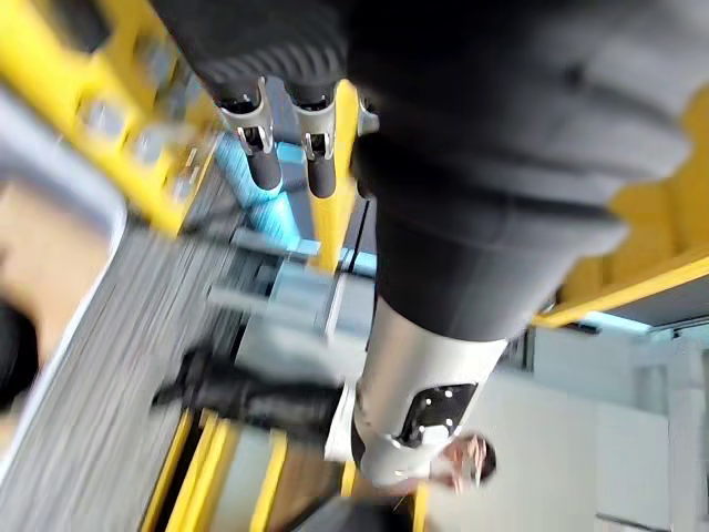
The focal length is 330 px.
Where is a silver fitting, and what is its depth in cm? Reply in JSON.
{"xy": [259, 121], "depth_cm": 15.2}
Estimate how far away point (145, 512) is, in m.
1.545
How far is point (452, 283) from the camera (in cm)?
7.0
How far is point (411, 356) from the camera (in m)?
0.122
